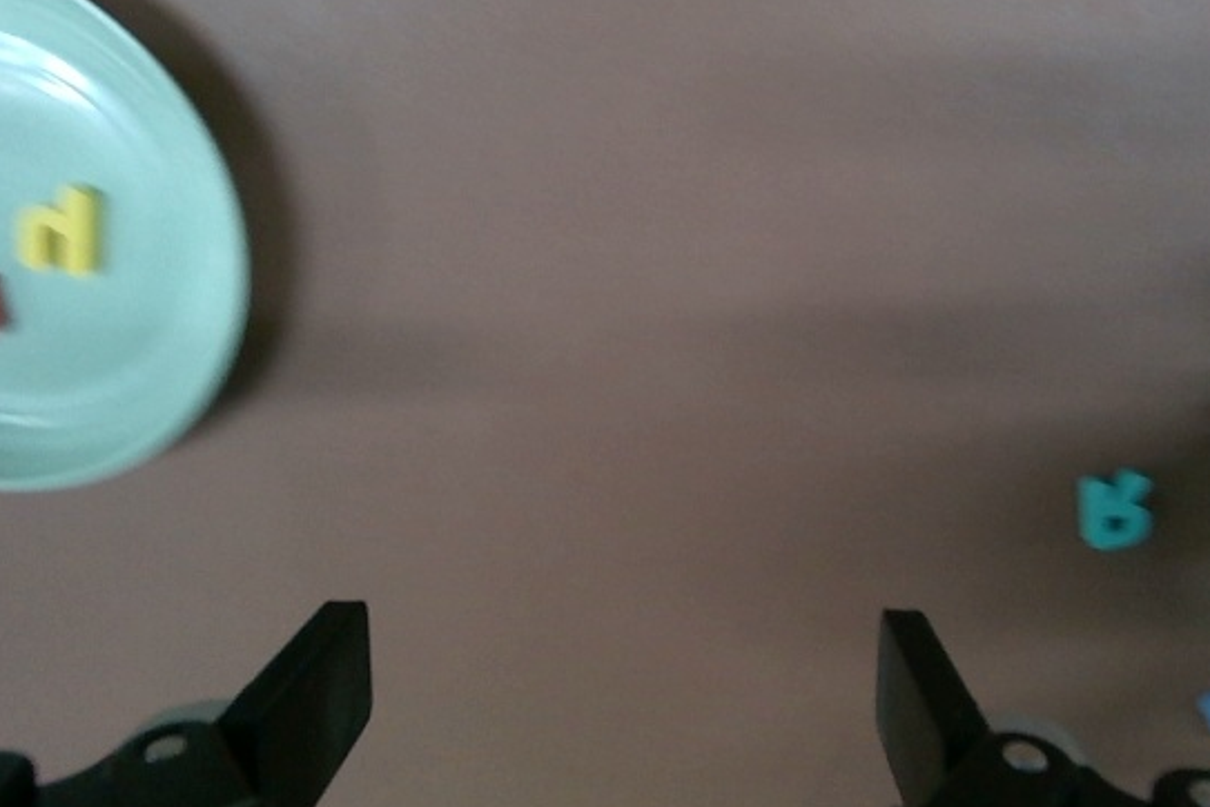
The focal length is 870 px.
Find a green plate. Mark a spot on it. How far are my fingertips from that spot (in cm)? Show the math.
Where the fingertips would meet: at (625, 650), depth ~ 16.4 cm
Green plate: at (110, 357), depth ~ 33.4 cm
Forward = object depth - fingertip depth = 33.4 - 16.4 = 17.0 cm
Right of the fingertips ~ -21.2 cm
Down from the fingertips ~ -4.9 cm
Distance = sqrt(forward**2 + right**2 + down**2) = sqrt(17.0**2 + (-21.2)**2 + (-4.9)**2) = 27.6 cm
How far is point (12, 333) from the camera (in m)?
0.33
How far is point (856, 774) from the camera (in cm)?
42.8
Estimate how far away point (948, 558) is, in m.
0.39
